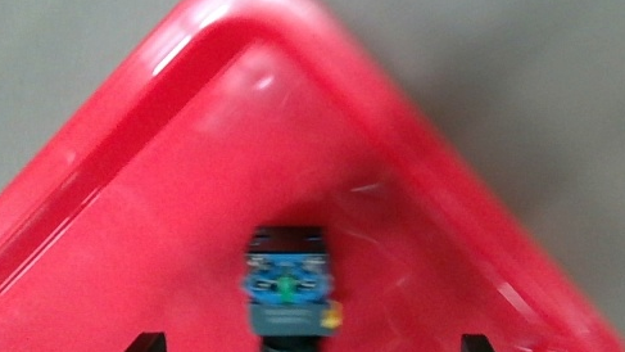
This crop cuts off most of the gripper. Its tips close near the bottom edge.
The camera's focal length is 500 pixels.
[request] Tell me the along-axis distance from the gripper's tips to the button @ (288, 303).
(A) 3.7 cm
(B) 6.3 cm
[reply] A
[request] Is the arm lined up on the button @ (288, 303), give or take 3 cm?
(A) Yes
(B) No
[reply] A
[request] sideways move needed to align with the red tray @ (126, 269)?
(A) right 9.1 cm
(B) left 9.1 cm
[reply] B
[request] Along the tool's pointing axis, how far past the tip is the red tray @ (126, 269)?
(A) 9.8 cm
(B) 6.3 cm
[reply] B
